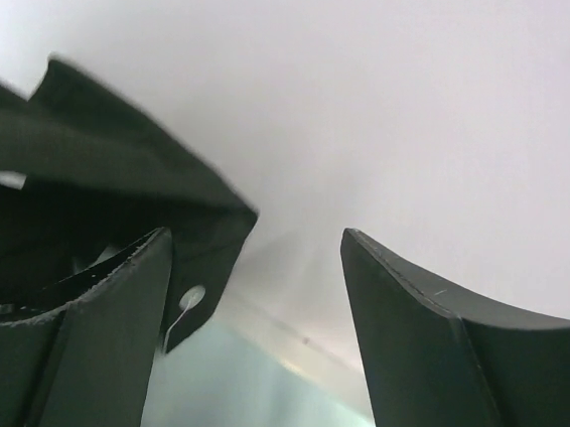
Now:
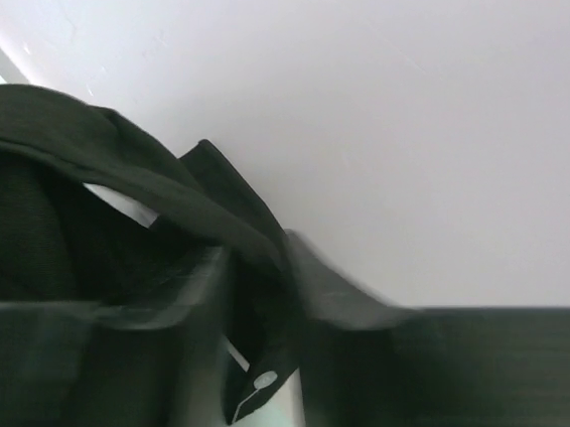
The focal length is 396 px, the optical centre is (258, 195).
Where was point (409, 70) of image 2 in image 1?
out of view
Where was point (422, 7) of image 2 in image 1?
out of view
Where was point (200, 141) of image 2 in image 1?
[52, 54]
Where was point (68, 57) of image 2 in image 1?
out of view
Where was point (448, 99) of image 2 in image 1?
out of view
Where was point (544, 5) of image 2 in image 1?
out of view
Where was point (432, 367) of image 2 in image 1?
on the gripper
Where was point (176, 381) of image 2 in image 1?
on the gripper
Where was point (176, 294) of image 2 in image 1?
on the gripper
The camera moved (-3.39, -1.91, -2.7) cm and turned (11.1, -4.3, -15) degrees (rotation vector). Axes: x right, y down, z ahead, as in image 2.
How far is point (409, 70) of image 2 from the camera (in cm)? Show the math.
In image 1: out of view, so can't triangulate
Depth ≈ 17.4 cm
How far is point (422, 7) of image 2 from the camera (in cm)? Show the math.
In image 1: out of view, so can't triangulate
Depth ≈ 16.6 cm
